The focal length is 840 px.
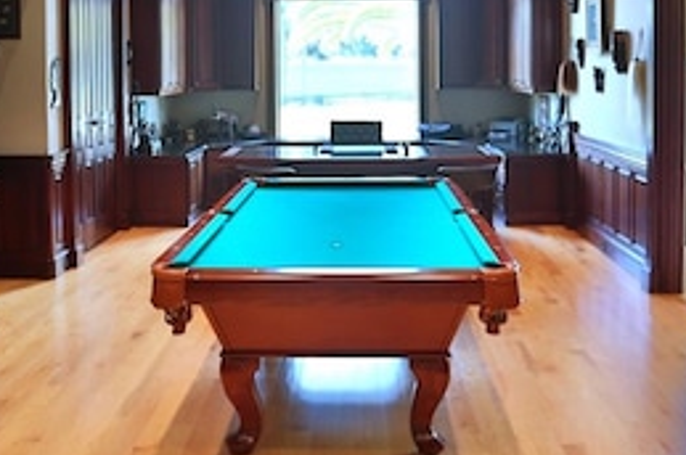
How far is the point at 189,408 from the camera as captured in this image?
3.84m

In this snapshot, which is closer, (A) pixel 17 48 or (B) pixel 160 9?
(A) pixel 17 48

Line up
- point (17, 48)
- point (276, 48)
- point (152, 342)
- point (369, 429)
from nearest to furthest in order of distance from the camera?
point (369, 429) < point (152, 342) < point (17, 48) < point (276, 48)

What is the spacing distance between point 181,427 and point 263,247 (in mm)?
821

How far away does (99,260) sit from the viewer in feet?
21.7

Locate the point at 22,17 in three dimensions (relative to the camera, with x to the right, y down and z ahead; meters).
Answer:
(-2.23, -1.46, 5.65)

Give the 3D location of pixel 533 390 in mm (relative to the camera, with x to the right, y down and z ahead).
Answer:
(871, 723, 4064)

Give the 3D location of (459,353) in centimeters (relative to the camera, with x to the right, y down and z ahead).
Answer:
(60, 63, 456)

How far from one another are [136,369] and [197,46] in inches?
211

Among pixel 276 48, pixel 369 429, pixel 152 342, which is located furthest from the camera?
pixel 276 48

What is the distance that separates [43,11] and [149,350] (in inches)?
103

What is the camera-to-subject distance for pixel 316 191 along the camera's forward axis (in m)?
5.03

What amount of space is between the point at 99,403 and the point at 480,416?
1.68 metres

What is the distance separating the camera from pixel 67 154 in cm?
622

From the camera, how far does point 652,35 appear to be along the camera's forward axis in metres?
5.45

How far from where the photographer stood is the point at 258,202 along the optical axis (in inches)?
183

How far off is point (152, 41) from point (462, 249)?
5250 millimetres

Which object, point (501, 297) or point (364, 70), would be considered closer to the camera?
point (501, 297)

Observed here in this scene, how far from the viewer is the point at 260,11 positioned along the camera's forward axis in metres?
9.37

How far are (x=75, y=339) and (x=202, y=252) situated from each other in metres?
1.78

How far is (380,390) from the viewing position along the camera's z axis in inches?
161

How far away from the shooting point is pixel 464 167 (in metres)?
6.96
